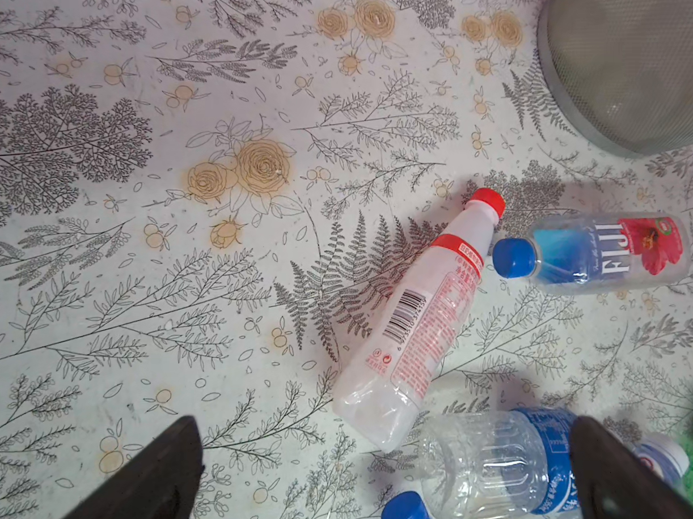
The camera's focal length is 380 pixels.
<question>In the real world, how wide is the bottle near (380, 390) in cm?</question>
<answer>~5.1 centimetres</answer>
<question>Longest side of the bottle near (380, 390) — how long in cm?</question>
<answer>~19.9 centimetres</answer>
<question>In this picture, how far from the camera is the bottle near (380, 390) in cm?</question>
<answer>~23.2 centimetres</answer>
